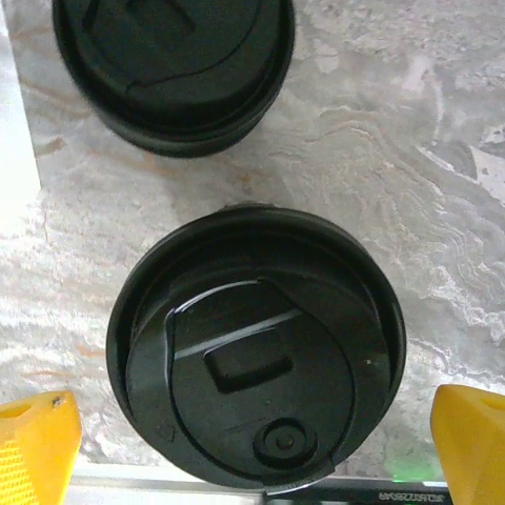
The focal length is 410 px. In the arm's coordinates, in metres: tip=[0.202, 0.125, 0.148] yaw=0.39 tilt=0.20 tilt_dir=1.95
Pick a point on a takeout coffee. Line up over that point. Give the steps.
Takeout coffee: at (256, 347)
Going straight down, the gripper lands at: (255, 364)
Gap right in the picture ~ 0.000 m
Gap up in the picture ~ 0.005 m
Picture right, in the arm's axes = (cos(yaw), sin(yaw)) = (cos(0.39), sin(0.39)) = (0.925, 0.380)
Picture up, in the arm's axes = (-sin(yaw), cos(yaw)) = (-0.380, 0.925)
Move = gap right * picture right + gap up * picture up = 0.000 * (0.925, 0.380) + 0.005 * (-0.380, 0.925) = (-0.002, 0.005) m
Goal = tip + move = (0.202, 0.125) + (-0.002, 0.005) = (0.200, 0.130) m
Length of the move = sqrt((-0.002)**2 + 0.005**2) = 0.005 m
Lined up before the move (within 0.02 m)? 0.005 < 0.02, so yes
